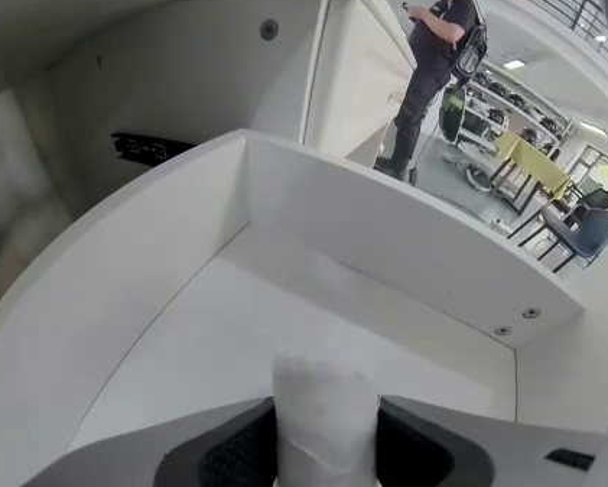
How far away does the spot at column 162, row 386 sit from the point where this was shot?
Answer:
9.8 centimeters
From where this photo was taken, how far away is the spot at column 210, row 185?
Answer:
14.0 centimeters
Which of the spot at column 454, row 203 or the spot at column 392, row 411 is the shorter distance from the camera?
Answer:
the spot at column 392, row 411
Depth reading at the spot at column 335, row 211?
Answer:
15.2 centimeters
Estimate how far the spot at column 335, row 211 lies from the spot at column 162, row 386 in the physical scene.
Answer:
15.7 centimeters
